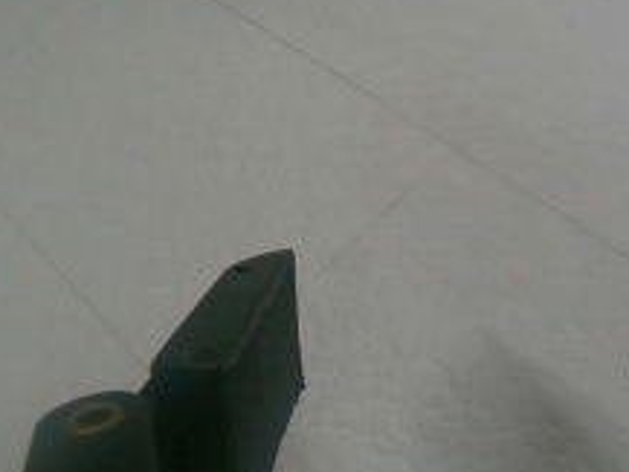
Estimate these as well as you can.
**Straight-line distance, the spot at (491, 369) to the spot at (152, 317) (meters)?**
Around 0.079 meters, point to point.

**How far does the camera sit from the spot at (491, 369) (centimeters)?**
I'd say 13.1 centimeters.

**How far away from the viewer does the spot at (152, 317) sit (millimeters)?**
155 millimeters, roughly.

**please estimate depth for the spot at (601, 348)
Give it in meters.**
Looks like 0.128 meters.

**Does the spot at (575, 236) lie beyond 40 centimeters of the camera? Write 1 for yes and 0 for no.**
0

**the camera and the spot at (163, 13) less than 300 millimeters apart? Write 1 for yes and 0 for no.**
1

